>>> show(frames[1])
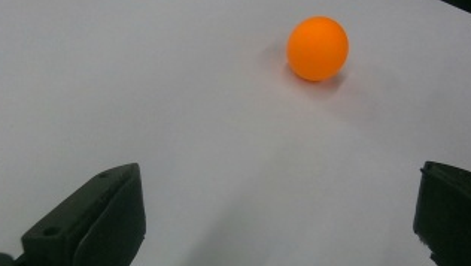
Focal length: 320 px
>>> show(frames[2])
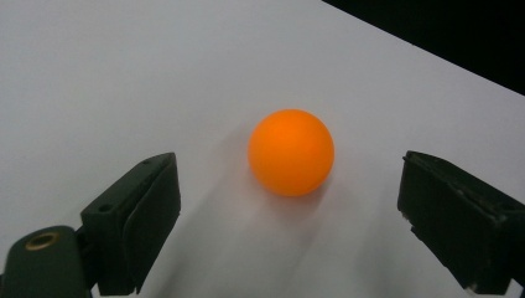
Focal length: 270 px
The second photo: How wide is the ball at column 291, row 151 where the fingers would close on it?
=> 3.7 cm
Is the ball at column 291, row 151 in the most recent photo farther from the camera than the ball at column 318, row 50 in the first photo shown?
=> no
